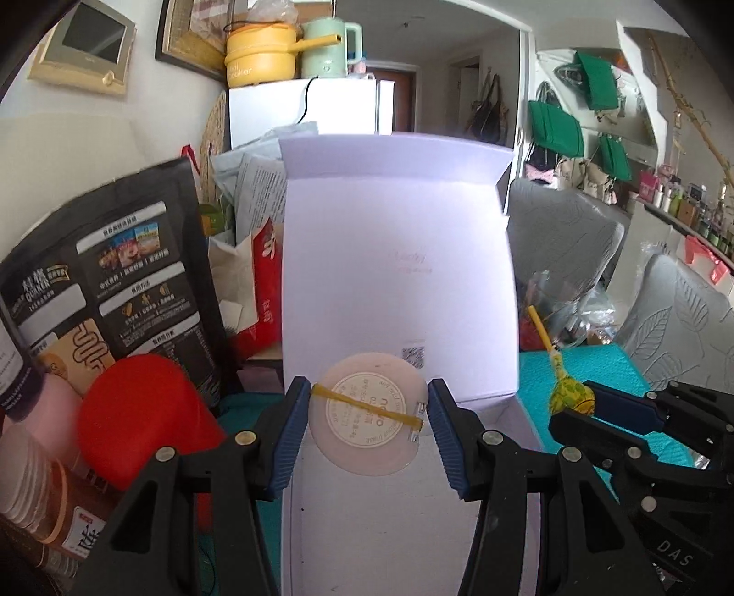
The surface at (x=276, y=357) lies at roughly 27 centimetres from the camera.
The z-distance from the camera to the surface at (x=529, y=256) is 73 centimetres.
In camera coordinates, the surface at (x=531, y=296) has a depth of 35 centimetres.
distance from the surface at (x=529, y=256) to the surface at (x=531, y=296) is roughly 49 centimetres
